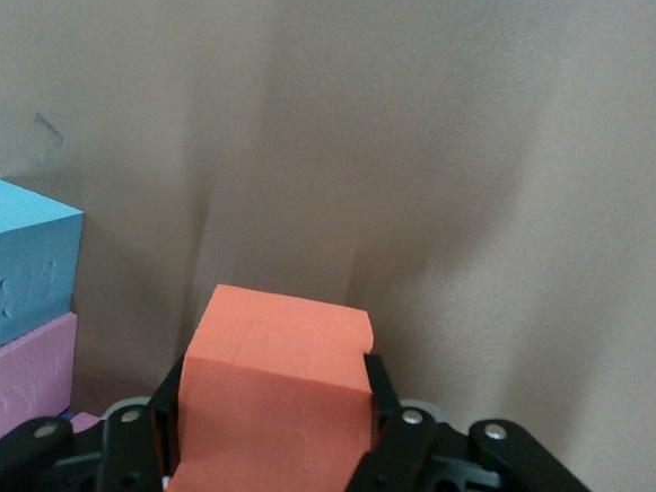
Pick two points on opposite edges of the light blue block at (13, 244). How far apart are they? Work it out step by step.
Real size ≈ 8.1 cm
Edge pixels: (13, 185), (13, 339)
Size in pixels = 339 - 185 = 154 px
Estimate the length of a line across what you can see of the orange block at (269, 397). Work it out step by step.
Real size ≈ 5.4 cm
Edge pixels: (181, 386), (370, 410)
Size in pixels = sqrt((370 - 181)^2 + (410 - 386)^2) = 191 px
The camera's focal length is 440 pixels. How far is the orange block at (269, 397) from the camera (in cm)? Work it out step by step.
Depth = focal length * real size / size in pixels = 440 * 5.4 / 191 = 12.4 cm
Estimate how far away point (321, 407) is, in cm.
12.3
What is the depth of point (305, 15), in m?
0.183
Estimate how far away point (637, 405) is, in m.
0.182
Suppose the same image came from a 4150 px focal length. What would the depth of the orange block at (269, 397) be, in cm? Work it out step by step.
Depth = focal length * real size / size in pixels = 4150 * 5.4 / 191 = 117.3 cm
